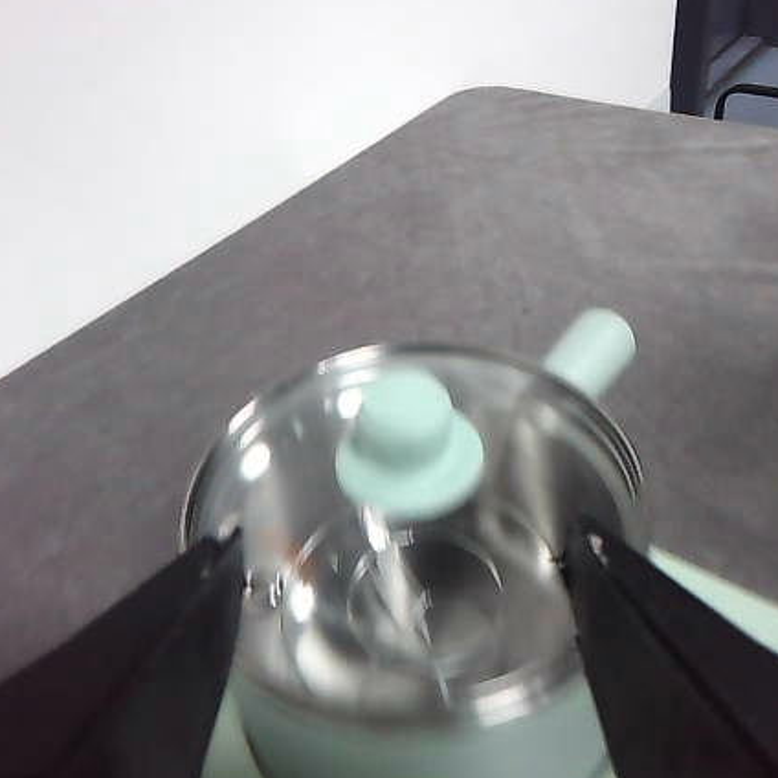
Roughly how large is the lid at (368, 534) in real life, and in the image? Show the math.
Real size ~ 15.3 cm
Opposite edges: (184, 534), (641, 534)
Apparent size = 641 - 184 = 457 px
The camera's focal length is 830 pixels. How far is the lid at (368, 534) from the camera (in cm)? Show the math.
Distance = focal length * real size / apparent size = 830 * 15.3 / 457 = 27.8 cm
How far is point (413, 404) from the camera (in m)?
0.264
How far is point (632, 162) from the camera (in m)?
0.782
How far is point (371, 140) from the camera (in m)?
0.868
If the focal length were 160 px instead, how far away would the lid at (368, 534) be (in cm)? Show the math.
Distance = focal length * real size / apparent size = 160 * 15.3 / 457 = 5.4 cm
